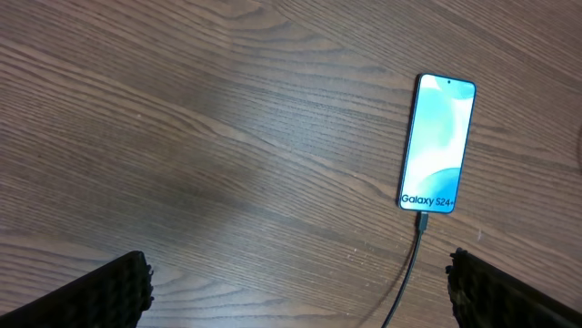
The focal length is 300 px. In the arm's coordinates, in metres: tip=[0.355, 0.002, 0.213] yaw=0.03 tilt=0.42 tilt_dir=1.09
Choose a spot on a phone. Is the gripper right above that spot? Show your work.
Phone: pixel (446, 94)
Going straight down, the gripper lands at: (245, 176)
Gap right in the picture: about 0.226 m
Gap up in the picture: about 0.093 m
Picture right, in the arm's axes = (cos(yaw), sin(yaw)) = (cos(0.03), sin(0.03)) = (1.000, 0.030)
Picture up, in the arm's axes = (-sin(yaw), cos(yaw)) = (-0.030, 1.000)
Move = gap right * picture right + gap up * picture up = 0.226 * (1.000, 0.030) + 0.093 * (-0.030, 1.000) = (0.223, 0.100) m
New position = tip + move = (0.355, 0.002) + (0.223, 0.100) = (0.578, 0.102) m
Distance to move = sqrt(0.223^2 + 0.100^2) = 0.244 m
Lined up (within 0.02 m)? 0.244 >= 0.02, so no
